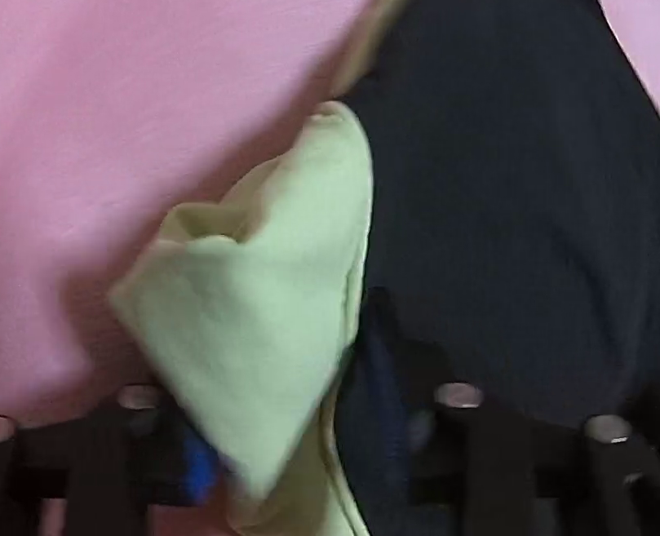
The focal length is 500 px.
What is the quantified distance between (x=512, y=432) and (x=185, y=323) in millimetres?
62

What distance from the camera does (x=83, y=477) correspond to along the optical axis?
6.7 cm

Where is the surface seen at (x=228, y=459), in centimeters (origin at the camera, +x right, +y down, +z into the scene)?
(-2.1, 4.1, 9.9)

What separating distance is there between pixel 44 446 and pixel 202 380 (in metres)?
0.03

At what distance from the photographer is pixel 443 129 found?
0.519 feet

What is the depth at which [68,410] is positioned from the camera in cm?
10.7

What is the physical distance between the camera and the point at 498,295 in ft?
0.56

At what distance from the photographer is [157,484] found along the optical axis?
0.248 feet

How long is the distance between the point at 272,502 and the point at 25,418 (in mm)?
64

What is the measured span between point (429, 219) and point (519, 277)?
0.05m

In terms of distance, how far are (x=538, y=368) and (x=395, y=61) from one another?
0.12 metres

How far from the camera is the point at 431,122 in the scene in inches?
6.14

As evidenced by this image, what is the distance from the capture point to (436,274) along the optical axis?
0.16 meters

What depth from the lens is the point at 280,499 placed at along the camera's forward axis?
4.60 inches

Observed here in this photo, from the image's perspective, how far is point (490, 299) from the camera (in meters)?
0.17

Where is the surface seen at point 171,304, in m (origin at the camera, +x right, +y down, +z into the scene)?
(-0.029, 0.007, 0.091)

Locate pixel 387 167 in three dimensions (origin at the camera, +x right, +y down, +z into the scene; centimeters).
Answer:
(1.7, -2.9, 14.6)
